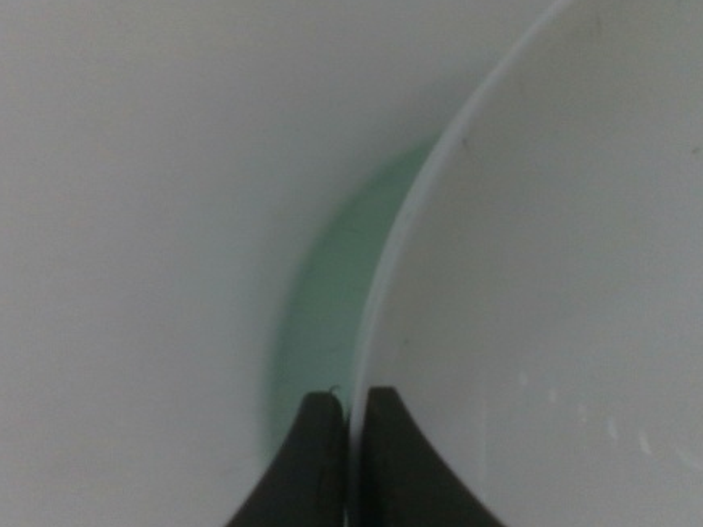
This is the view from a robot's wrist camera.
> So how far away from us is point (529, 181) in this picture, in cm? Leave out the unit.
14.1
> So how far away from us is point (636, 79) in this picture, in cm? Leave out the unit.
14.2
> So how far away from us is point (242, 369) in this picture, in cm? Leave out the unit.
23.9
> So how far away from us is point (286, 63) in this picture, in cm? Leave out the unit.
24.8
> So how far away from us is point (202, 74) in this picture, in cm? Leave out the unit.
24.0
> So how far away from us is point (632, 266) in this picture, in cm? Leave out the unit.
14.7
